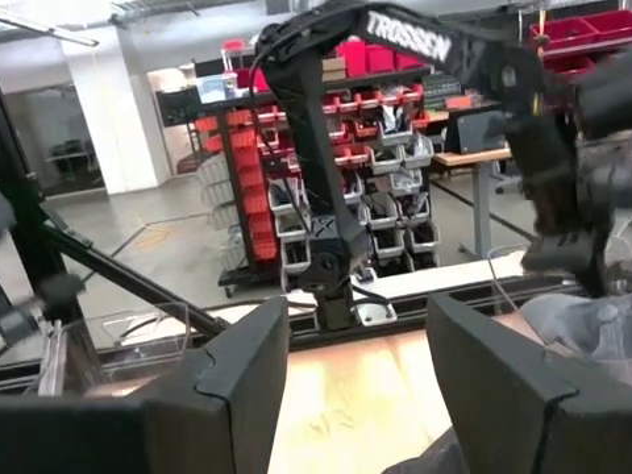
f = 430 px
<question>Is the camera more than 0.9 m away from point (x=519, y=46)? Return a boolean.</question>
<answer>False</answer>
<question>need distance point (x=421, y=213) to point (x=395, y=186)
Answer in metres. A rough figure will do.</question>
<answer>0.2 m</answer>
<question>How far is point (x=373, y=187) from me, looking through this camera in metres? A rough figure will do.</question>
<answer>2.2 m</answer>
